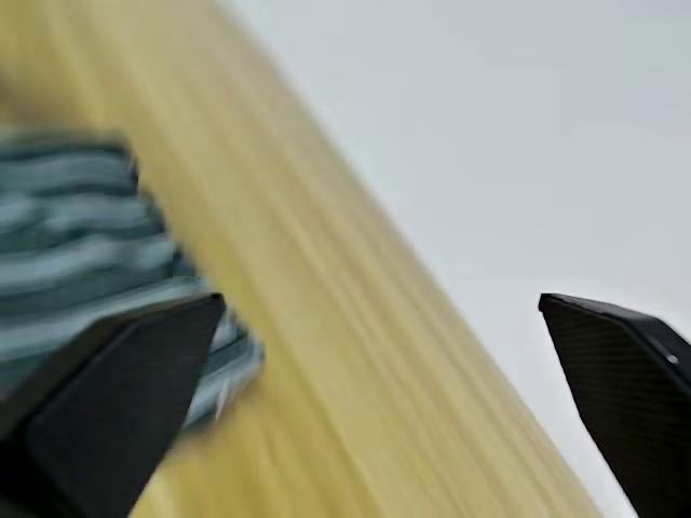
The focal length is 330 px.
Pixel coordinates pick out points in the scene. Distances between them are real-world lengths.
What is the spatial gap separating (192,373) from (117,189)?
0.250 m

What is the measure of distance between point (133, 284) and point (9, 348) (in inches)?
2.96

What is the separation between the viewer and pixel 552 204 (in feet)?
1.576

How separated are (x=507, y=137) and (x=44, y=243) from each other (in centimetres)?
55.2

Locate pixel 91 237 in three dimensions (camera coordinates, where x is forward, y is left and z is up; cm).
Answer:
(22.2, 17.8, 2.7)

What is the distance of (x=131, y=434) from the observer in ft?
0.202

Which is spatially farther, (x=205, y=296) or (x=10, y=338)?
(x=10, y=338)

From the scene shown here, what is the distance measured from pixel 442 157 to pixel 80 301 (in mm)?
495

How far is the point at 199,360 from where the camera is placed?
0.085m

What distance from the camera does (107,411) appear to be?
2.18 inches

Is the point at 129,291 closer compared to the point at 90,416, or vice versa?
the point at 90,416

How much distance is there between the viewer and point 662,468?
2.17 inches

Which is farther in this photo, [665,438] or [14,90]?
[14,90]

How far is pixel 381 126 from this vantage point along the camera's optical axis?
0.550m

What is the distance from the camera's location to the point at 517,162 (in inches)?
19.45

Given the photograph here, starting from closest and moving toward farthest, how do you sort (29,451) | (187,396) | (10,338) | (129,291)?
1. (29,451)
2. (187,396)
3. (10,338)
4. (129,291)

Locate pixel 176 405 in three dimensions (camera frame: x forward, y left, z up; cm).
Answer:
(7.6, 4.1, -2.9)

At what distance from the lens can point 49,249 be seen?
0.198m

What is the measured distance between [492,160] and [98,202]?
0.495 metres

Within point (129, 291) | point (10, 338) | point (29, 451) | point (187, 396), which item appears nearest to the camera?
point (29, 451)

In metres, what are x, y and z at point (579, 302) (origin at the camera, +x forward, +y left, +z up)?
(0.082, -0.056, -0.006)

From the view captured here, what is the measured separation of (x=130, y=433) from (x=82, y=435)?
1.3cm

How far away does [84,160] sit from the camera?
0.255 m
